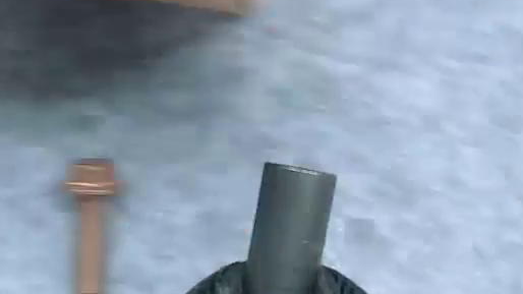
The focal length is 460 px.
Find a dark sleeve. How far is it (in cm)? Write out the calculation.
Position in the image: (290, 232)
Opposite edges: (253, 233), (323, 247)
Size in the image = √((323 - 253)² + (247 - 233)²) = 71 px
True size ≈ 1.8 cm
Depth = focal length × true size / size in the image = 460 × 1.8 / 71 = 11.7 cm
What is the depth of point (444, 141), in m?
0.160
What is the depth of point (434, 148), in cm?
16.1
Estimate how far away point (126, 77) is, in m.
0.155
